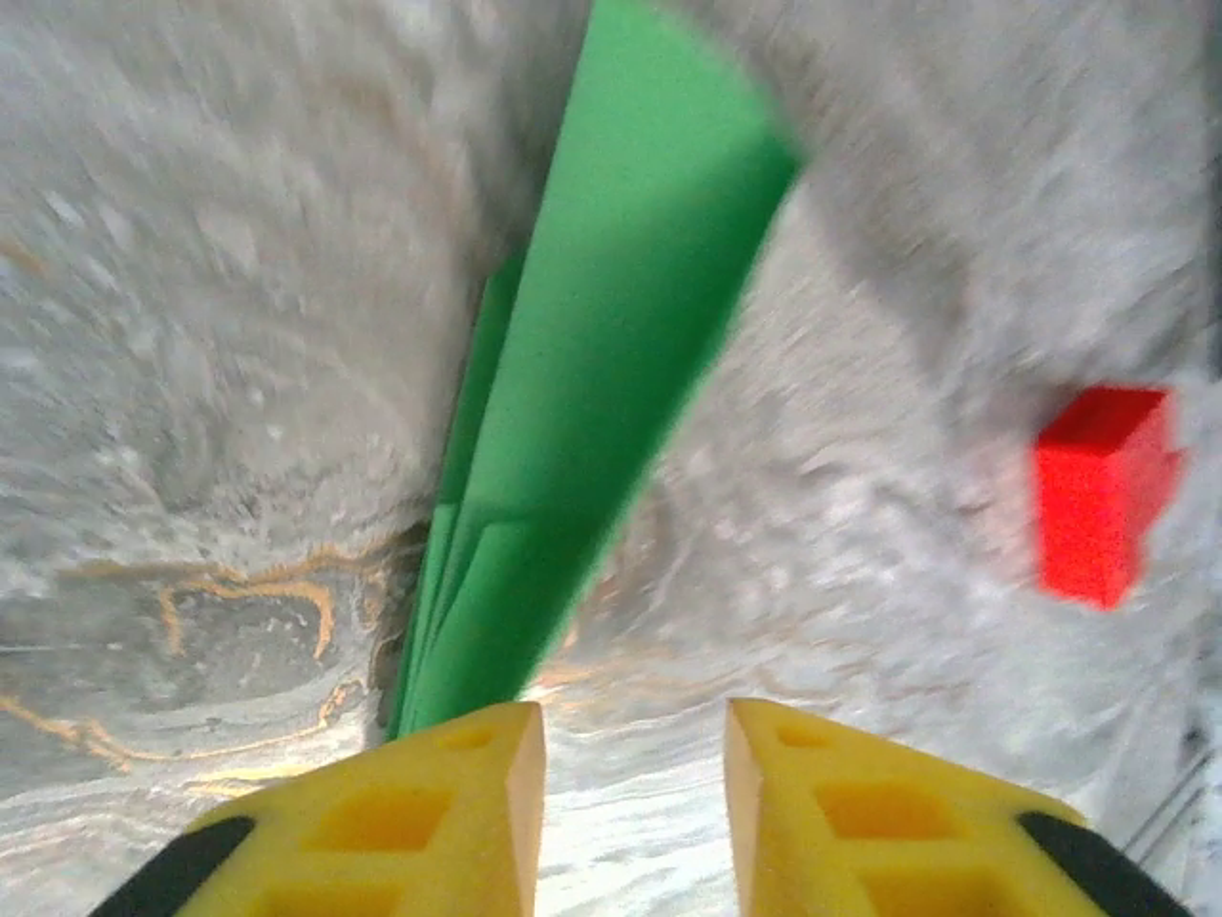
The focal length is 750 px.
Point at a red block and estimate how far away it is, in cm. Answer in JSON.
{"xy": [1104, 457], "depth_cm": 29.3}
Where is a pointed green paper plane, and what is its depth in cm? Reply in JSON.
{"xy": [604, 325], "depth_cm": 16.7}
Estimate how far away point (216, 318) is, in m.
0.121
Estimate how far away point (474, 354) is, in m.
0.149
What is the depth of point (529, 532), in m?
0.163
